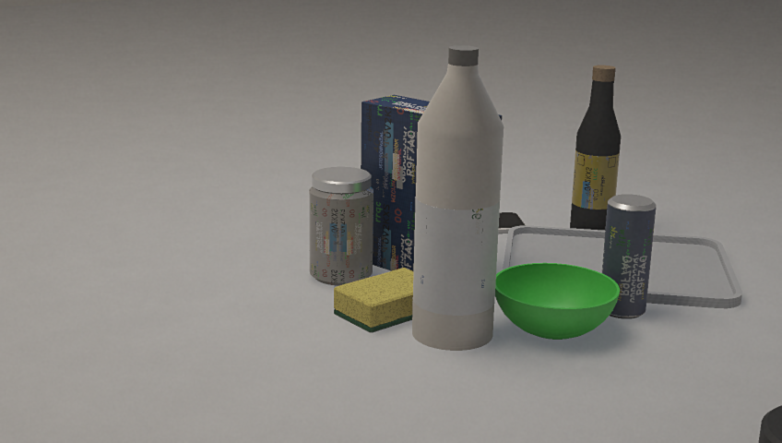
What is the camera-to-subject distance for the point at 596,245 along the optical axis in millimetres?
1457

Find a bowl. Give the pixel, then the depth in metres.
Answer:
[555, 293], 1.241 metres

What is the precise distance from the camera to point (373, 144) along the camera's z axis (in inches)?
52.24

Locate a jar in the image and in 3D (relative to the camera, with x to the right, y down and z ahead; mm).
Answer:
(340, 225), at (-59, 5, 1276)

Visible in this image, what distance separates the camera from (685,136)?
208.1cm

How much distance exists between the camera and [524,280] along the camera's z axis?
123.9cm

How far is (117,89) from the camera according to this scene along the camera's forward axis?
2.405m

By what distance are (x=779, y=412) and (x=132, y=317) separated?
68.0 centimetres

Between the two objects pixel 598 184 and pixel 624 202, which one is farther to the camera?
pixel 598 184

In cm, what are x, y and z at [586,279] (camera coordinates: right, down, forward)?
(22.2, 6.6, 123.0)

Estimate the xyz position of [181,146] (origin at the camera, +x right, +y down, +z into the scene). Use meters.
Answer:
(-0.375, -0.134, 1.933)

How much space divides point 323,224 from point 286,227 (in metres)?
0.239

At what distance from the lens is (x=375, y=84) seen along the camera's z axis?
8.245 feet

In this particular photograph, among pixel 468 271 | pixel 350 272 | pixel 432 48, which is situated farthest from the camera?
pixel 432 48

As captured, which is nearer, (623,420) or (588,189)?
(623,420)

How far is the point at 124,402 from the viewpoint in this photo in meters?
1.014

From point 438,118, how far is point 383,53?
188.0cm

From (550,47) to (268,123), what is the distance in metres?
1.228

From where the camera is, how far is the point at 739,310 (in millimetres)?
1257
